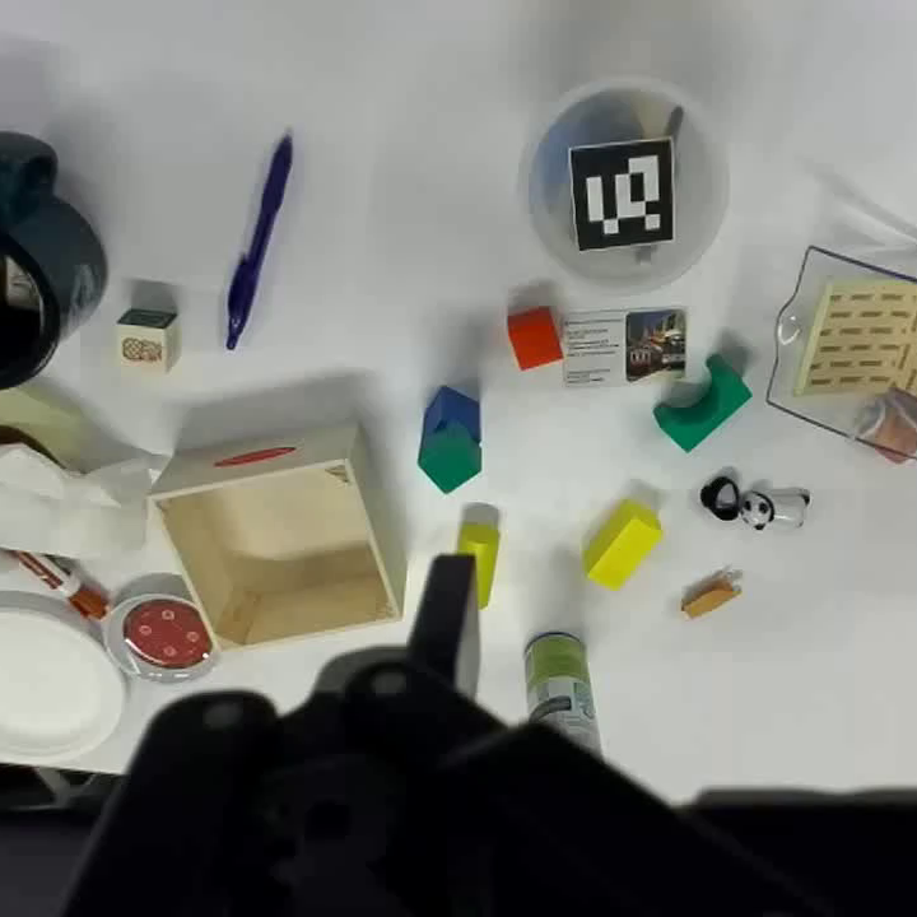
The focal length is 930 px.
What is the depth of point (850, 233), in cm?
61.6
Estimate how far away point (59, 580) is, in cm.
66.6
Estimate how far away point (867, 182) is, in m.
0.601
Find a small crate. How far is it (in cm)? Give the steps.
Pixel: (274, 504)
Endpoints: (262, 440), (298, 635)
Apparent size = sqrt((298 - 262)**2 + (635 - 440)**2) = 198 px
Real size ~ 14.1 cm
Depth = focal length * real size / apparent size = 930 * 14.1 / 198 = 66.2 cm
